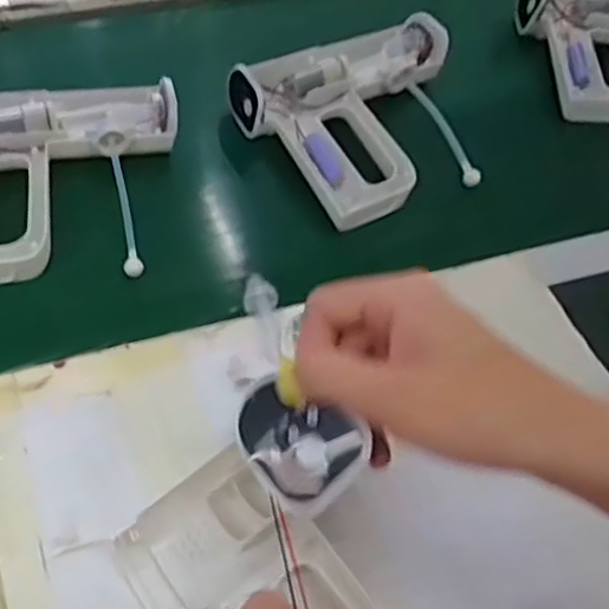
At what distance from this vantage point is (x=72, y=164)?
22.58 inches

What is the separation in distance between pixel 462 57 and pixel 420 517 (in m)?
0.638

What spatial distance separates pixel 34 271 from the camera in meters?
0.478

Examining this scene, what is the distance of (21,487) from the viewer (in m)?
0.374

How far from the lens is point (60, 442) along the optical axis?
1.299 ft

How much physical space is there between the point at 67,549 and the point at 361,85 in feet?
1.655

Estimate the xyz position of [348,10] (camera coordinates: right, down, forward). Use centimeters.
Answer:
(3.7, -35.4, 87.4)

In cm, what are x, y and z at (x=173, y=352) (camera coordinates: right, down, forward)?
(-9.6, 3.4, 46.1)

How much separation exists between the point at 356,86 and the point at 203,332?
0.317 meters

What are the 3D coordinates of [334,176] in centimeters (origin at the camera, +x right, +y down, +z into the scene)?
(1.6, -10.7, 59.8)

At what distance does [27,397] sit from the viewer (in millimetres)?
410

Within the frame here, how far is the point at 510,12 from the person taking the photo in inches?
34.79

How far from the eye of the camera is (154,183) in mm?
623

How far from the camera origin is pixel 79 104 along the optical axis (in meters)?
0.569

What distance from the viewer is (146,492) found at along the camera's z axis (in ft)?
1.287
